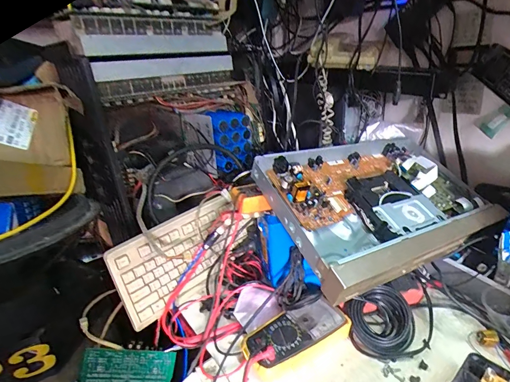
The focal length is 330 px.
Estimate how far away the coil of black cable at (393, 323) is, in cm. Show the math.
Opposite edges: (344, 311), (432, 311)
Actual span ≈ 14.3 cm
Apparent span = 432 − 344 = 88 px
Depth = focal length × actual span / apparent span = 330 × 14.3 / 88 = 53.6 cm
